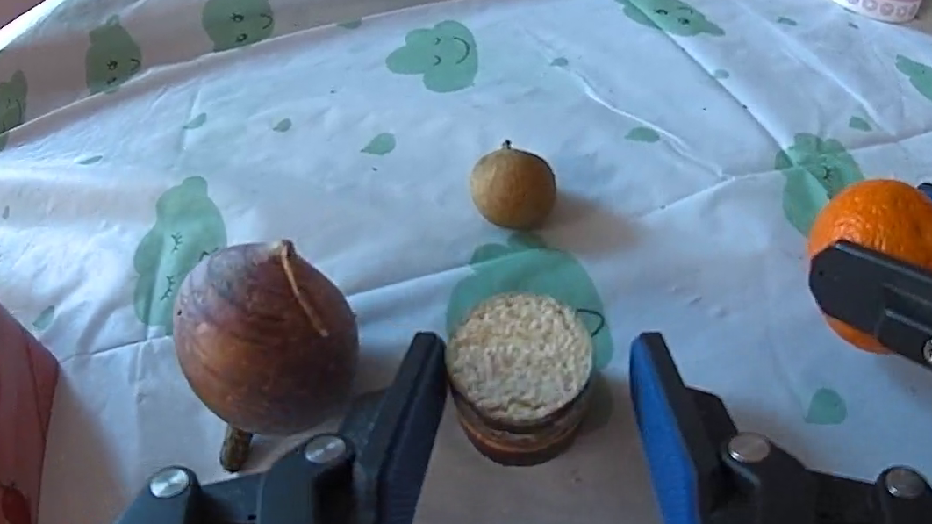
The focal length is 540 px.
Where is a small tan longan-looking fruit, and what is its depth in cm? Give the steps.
Position in the image: (513, 187)
Endpoints: (472, 169), (554, 208)
Apparent size = √((554 - 472)² + (208 - 169)²) = 91 px
Physical size ≈ 2.8 cm
Distance from the camera = focal length × physical size / apparent size = 540 × 2.8 / 91 = 16.6 cm
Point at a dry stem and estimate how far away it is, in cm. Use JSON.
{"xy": [235, 449], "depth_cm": 11.6}
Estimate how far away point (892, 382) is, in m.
0.127
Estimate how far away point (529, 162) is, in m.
0.163
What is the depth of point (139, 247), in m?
0.167
